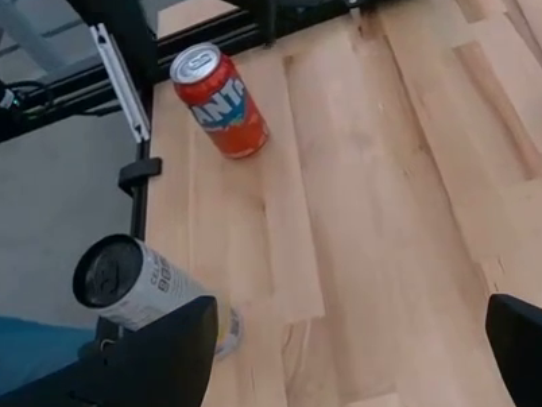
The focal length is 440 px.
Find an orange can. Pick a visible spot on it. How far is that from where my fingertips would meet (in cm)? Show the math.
Where the fingertips would meet: at (359, 310), depth ≈ 10.9 cm
Orange can: at (219, 101), depth ≈ 43.8 cm
Ahead = object depth − fingertip depth = 43.8 − 10.9 = 32.9 cm
Right of the fingertips ≈ -10.9 cm
Down from the fingertips ≈ -15.3 cm
Straight-line distance = √(ahead² + right² + down²) = √(32.9² + (-10.9)² + (-15.3)²) = 37.9 cm
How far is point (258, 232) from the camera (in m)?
0.47
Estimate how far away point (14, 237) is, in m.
1.86
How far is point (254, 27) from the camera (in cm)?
61.1
